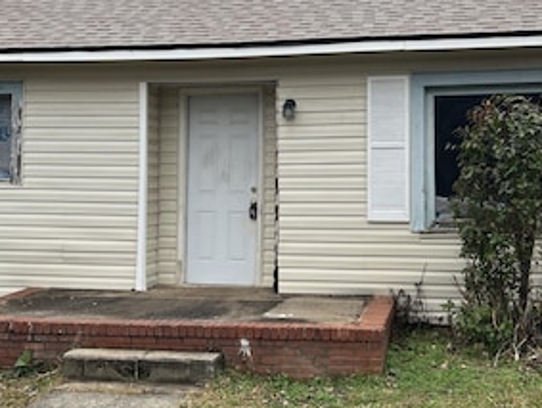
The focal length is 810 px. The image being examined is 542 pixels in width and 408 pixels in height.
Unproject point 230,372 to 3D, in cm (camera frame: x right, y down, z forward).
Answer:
(-29, 122, 599)

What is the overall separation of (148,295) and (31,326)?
5.01 feet

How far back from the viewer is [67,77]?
7967 mm

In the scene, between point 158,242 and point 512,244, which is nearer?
point 512,244

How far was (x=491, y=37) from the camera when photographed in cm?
689

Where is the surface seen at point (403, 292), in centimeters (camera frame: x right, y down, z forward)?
(121, 79, 745)

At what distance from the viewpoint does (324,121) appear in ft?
24.9

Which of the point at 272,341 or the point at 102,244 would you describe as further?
the point at 102,244

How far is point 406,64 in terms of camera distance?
7385 millimetres

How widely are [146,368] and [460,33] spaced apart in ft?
12.6

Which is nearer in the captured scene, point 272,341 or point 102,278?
point 272,341

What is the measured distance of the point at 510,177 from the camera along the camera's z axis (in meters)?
6.26

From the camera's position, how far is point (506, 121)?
20.8 feet

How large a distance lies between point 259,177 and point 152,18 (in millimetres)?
1990

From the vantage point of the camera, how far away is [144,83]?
785cm

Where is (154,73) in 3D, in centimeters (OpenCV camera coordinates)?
(-115, -129, 786)

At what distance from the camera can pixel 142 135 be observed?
7.85 metres

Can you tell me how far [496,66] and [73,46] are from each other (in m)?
3.96

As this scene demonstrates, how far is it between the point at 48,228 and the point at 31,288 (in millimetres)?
594

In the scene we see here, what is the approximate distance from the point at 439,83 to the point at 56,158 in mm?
3788

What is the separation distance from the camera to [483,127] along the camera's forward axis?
6415mm
